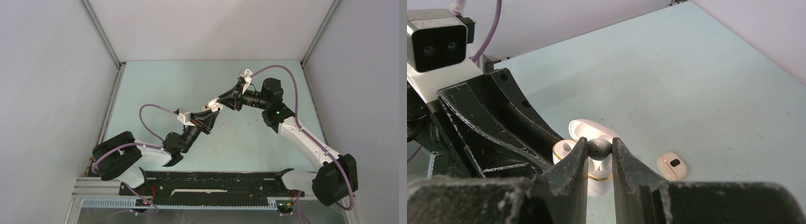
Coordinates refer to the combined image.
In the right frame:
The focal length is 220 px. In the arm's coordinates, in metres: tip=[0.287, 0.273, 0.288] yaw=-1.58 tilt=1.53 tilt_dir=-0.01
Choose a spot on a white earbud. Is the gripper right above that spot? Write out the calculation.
White earbud: at (600, 148)
Where the gripper would land: (600, 141)
Offset right in the image ~ 0.000 m
Offset up in the image ~ -0.006 m
Image right, in the arm's axes = (cos(yaw), sin(yaw)) = (cos(-1.58), sin(-1.58)) = (-0.009, -1.000)
Image up, in the arm's axes = (-sin(yaw), cos(yaw)) = (1.000, -0.009)
Move = offset right * image right + offset up * image up = 0.000 * (-0.009, -1.000) + (-0.006) * (1.000, -0.009) = (-0.006, 0.000) m
Target = tip + move = (0.287, 0.273) + (-0.006, 0.000) = (0.281, 0.273) m
Length of the move = sqrt((-0.006)**2 + 0.000**2) = 0.006 m
Lined up (within 0.02 m)? 0.006 < 0.02, so yes
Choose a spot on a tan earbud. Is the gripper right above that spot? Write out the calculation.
Tan earbud: at (672, 166)
Where the gripper would land: (600, 141)
Offset right in the image ~ 0.102 m
Offset up in the image ~ 0.089 m, after correcting for the viewing angle (in raw pixels, the point is below the landing spot)
Image right, in the arm's axes = (cos(yaw), sin(yaw)) = (cos(-1.58), sin(-1.58)) = (-0.009, -1.000)
Image up, in the arm's axes = (-sin(yaw), cos(yaw)) = (1.000, -0.009)
Move = offset right * image right + offset up * image up = 0.102 * (-0.009, -1.000) + 0.089 * (1.000, -0.009) = (0.088, -0.103) m
Target = tip + move = (0.287, 0.273) + (0.088, -0.103) = (0.375, 0.170) m
Length of the move = sqrt(0.088**2 + (-0.103)**2) = 0.135 m
Lined up (within 0.02 m)? 0.135 >= 0.02, so no
